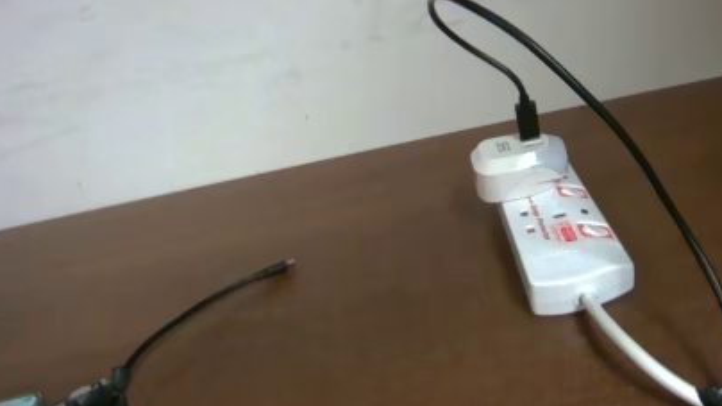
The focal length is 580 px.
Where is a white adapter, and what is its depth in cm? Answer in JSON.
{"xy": [517, 167], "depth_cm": 41.7}
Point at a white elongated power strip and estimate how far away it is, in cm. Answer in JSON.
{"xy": [572, 258], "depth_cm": 35.4}
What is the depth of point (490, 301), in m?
0.37
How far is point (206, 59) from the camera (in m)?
0.57
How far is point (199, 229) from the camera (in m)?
0.55
